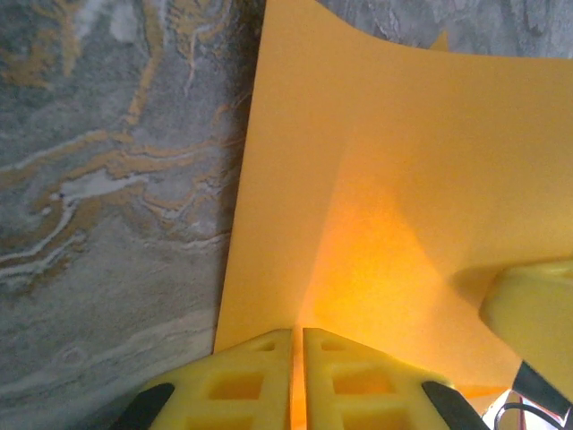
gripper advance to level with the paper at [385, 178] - 1.6cm
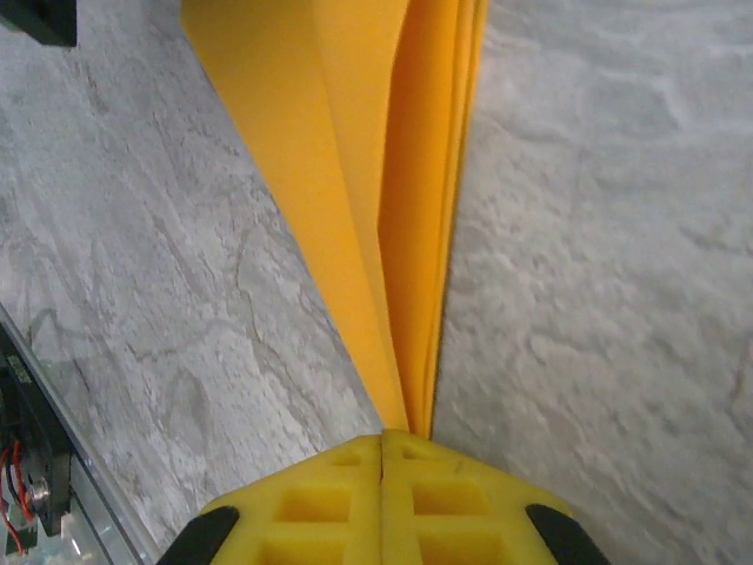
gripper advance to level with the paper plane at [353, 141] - 2.2cm
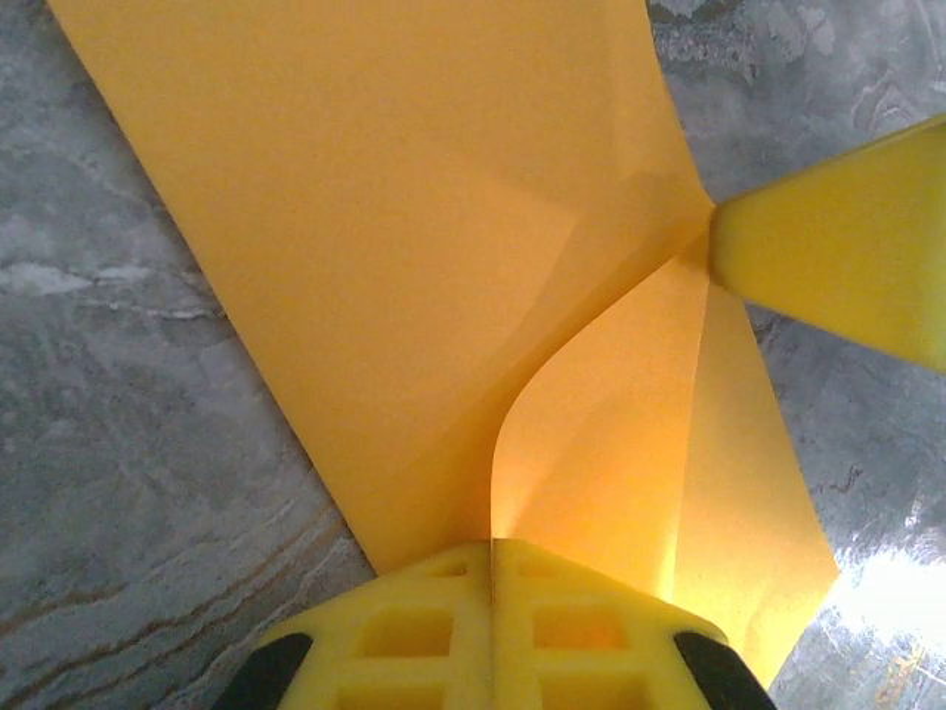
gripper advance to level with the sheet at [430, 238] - 2.0cm
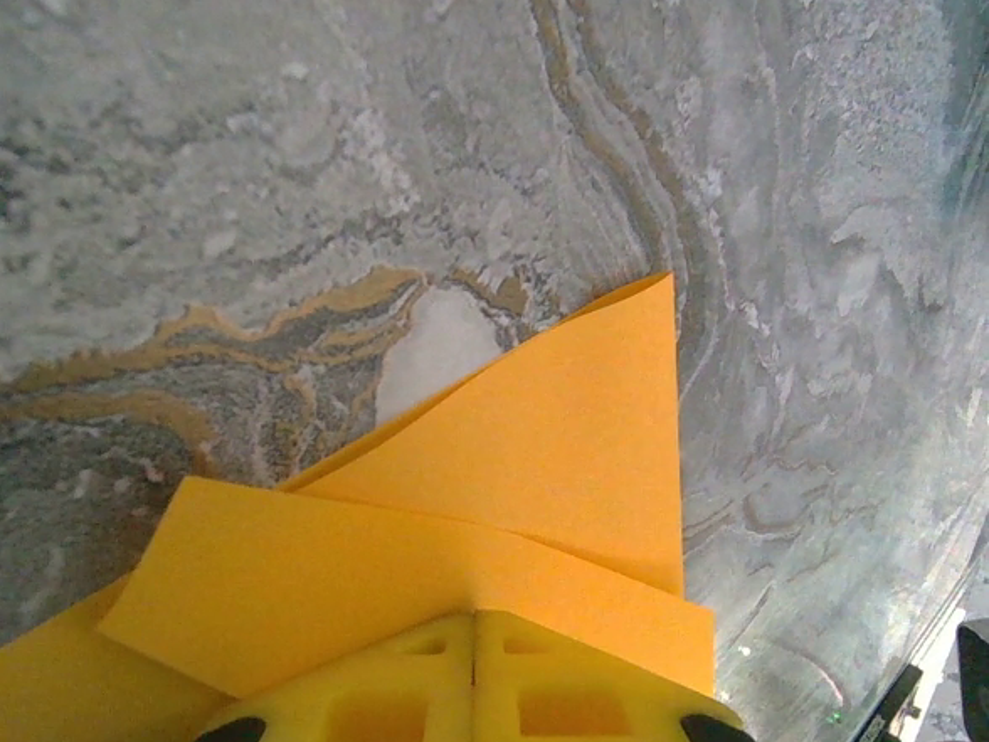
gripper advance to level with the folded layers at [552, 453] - 0.9cm
